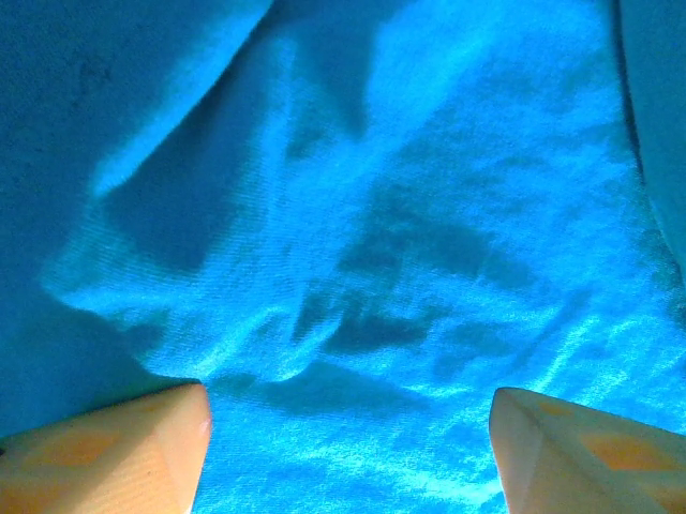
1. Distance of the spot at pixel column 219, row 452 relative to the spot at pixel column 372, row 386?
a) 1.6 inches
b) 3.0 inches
a) 1.6 inches
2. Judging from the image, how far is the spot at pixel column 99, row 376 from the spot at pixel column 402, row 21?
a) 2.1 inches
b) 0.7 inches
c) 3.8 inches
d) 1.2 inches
c) 3.8 inches
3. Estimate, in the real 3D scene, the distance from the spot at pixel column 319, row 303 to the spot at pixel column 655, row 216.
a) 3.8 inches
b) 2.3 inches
a) 3.8 inches
